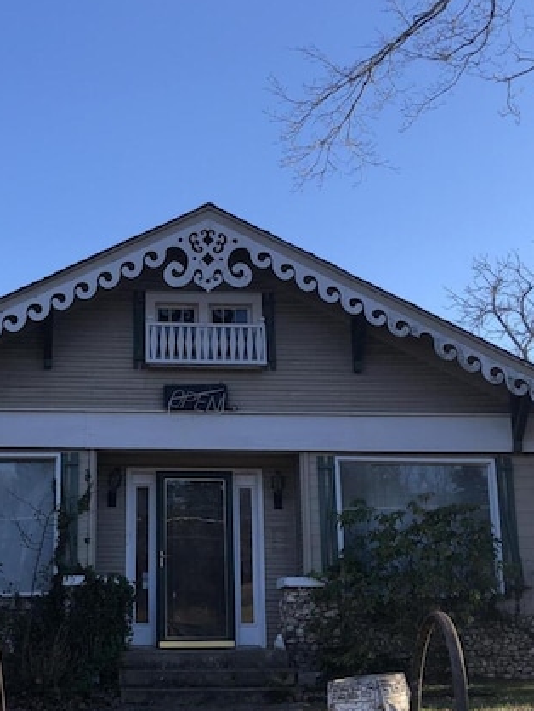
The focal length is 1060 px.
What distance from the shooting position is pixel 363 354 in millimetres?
13141

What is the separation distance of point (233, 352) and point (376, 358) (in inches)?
70.4

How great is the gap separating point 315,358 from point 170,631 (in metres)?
3.68

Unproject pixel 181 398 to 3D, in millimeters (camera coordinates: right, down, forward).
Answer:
(-1020, 517, 12557)

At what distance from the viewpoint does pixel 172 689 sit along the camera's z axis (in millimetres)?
10839

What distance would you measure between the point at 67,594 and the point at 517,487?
552cm

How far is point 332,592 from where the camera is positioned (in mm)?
11862

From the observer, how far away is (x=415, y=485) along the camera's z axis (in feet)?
43.3

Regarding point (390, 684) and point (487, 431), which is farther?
point (487, 431)

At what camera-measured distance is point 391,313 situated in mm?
12631

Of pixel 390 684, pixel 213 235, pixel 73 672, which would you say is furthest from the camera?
pixel 213 235

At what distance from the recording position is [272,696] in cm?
1078

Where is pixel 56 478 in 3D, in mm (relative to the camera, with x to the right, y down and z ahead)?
(-2445, 1440, 12262)

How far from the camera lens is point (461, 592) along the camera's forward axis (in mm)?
11603

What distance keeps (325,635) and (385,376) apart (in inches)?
126

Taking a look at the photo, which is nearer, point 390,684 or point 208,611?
point 390,684

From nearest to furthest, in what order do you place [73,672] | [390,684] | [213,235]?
1. [390,684]
2. [73,672]
3. [213,235]

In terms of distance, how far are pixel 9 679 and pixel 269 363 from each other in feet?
15.4

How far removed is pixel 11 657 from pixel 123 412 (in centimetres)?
307

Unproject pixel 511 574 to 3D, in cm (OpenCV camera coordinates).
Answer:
(277, 250, 1248)

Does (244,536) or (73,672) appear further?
(244,536)

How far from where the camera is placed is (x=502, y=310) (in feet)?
107

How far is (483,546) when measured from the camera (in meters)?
11.9
